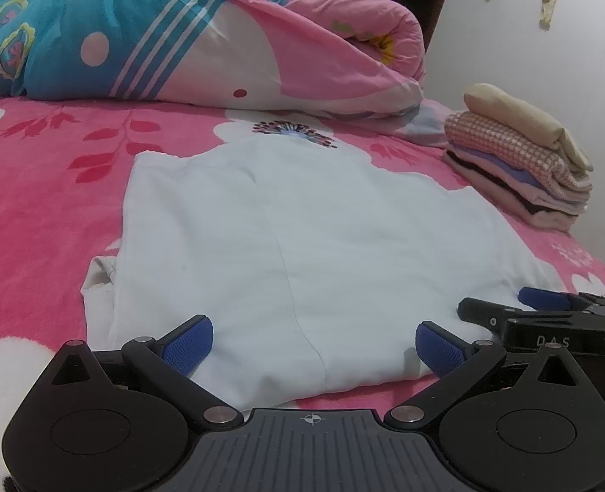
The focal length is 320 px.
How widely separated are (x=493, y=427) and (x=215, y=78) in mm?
506

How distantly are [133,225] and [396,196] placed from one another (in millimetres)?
234

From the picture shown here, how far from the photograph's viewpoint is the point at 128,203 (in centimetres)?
20.1

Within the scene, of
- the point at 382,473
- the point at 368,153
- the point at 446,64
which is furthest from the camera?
the point at 446,64

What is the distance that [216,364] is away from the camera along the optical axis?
0.413ft

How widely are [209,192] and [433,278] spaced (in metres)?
0.18

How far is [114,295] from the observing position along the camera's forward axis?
0.14 metres

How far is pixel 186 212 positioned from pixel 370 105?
474 millimetres

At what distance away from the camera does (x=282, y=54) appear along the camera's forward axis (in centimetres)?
42.5

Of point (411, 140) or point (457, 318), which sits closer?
point (457, 318)

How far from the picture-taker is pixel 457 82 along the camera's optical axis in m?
1.53

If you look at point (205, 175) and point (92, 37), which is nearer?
point (205, 175)

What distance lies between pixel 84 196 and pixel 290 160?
184 mm

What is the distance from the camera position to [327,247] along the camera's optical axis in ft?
0.69

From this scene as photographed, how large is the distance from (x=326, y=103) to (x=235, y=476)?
1.818 feet

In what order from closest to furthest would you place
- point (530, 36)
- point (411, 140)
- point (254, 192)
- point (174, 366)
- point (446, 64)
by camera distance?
point (174, 366) → point (254, 192) → point (411, 140) → point (530, 36) → point (446, 64)

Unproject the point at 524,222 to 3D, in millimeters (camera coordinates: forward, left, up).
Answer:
(476, -404, 45)

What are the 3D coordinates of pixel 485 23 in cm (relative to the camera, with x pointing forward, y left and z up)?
(126.7, -103.9, 129.6)

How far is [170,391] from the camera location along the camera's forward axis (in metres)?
0.07

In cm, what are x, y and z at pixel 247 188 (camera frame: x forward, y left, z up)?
(23.8, 4.2, 4.4)

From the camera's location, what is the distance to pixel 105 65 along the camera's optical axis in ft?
1.18

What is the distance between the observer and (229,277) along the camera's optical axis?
168mm
